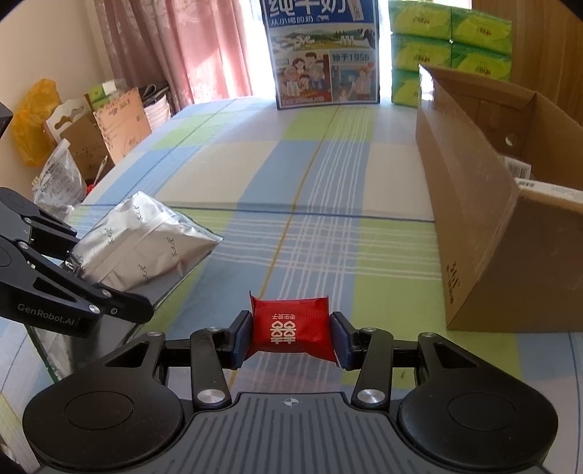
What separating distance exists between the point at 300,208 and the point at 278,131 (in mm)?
224

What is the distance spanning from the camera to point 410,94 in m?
0.467

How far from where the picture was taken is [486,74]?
34.5cm

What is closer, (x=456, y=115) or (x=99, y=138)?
(x=456, y=115)

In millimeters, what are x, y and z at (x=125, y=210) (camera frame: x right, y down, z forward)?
(-126, -32, 181)

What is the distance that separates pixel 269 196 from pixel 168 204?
0.475ft

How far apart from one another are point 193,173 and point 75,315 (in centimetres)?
33.4

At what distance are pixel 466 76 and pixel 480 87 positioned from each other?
0.028 metres

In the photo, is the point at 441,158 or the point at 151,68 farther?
the point at 151,68

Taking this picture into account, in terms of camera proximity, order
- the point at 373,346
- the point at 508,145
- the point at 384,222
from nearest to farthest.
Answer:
the point at 373,346
the point at 384,222
the point at 508,145

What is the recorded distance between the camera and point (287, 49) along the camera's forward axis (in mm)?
426

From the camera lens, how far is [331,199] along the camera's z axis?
303mm

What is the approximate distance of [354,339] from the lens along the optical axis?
0.099 meters

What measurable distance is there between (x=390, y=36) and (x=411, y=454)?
0.625m

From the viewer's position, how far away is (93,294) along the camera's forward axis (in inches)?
4.85

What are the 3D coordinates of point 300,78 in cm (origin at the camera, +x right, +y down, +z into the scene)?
(2.1, -35.1, 47.5)

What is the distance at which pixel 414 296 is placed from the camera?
0.208 meters

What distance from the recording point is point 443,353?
7.5cm

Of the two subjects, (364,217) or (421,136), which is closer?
(364,217)

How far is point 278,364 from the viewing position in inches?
7.26

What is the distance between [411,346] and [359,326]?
0.116 metres

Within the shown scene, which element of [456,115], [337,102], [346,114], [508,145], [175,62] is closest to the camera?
[456,115]

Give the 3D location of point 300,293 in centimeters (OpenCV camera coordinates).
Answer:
(0.8, 3.4, 22.7)
